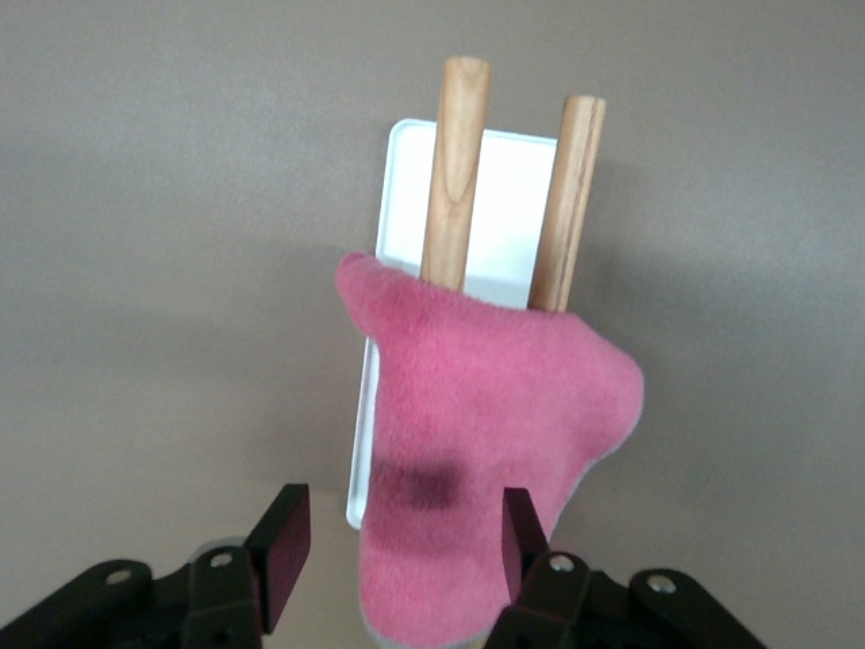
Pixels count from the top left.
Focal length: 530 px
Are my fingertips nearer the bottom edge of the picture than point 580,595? no
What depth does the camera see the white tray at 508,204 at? about 29.1 centimeters
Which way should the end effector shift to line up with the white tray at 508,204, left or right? right
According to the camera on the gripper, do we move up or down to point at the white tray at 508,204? up
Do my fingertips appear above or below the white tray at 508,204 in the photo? below
